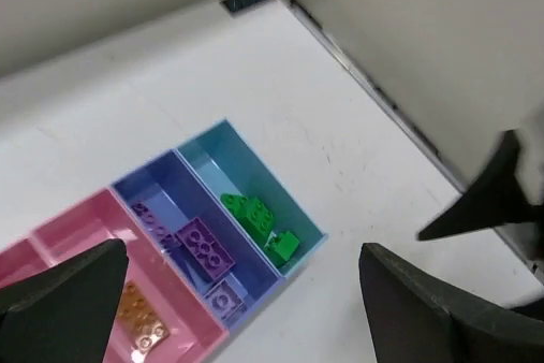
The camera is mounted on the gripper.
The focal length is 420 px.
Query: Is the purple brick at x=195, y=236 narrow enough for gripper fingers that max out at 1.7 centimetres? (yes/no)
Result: no
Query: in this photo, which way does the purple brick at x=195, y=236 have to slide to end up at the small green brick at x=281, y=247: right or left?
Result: right
